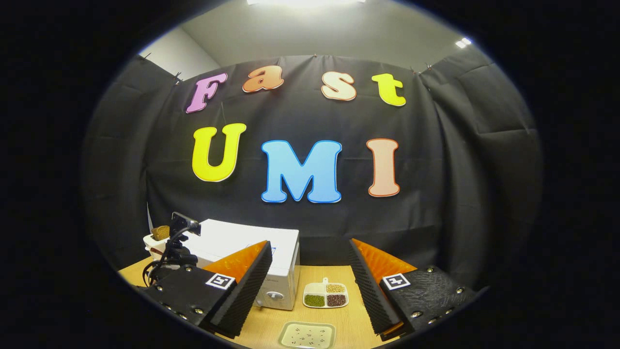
> How far is the microwave at (285, 256) away from the surface at (263, 183)?
[A] 37 cm [B] 20 cm
[A] 37 cm
> How far away does the microwave at (285, 256) sit from the point where this was shot?
[A] 36 cm [B] 74 cm
[A] 36 cm
> Quick one: depth of the surface at (318, 173)?
[A] 91 cm [B] 64 cm
[B] 64 cm
> what is distance of the surface at (349, 178) to the camera
[A] 40 cm [B] 64 cm
[B] 64 cm
> Report the depth value at the surface at (208, 96).
[A] 17 cm [B] 63 cm [C] 33 cm
[B] 63 cm
> Tell me the distance from the camera to the surface at (309, 277).
[A] 25 cm [B] 51 cm [C] 36 cm [D] 74 cm
[B] 51 cm
